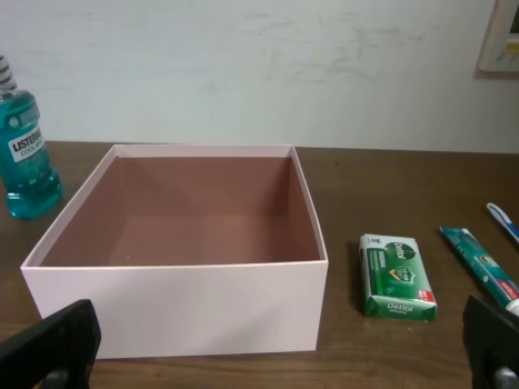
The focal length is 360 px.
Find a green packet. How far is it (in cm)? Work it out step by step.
Pixel: (397, 287)
Endpoints: (362, 277), (426, 277)
Span in pixels = 426 - 362 = 64 px
Physical span ≈ 5.5 cm
Depth = focal length · physical span / span in pixels = 360 · 5.5 / 64 = 30.9 cm
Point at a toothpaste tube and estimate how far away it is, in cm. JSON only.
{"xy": [502, 288], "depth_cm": 31.7}
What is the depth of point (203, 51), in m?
0.552
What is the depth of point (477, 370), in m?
0.087
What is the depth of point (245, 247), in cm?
38.6
